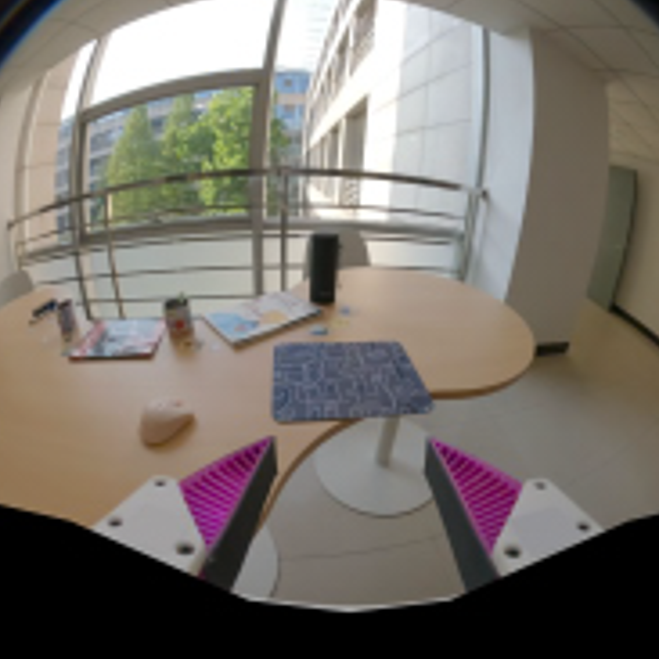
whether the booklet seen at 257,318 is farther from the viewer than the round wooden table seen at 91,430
Yes.
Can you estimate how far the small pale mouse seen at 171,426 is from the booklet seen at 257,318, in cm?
42.3 centimeters.
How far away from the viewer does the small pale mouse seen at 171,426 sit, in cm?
46.0 centimeters.
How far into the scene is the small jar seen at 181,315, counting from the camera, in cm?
71.8 centimeters.
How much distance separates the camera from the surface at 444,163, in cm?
240.7 centimeters.
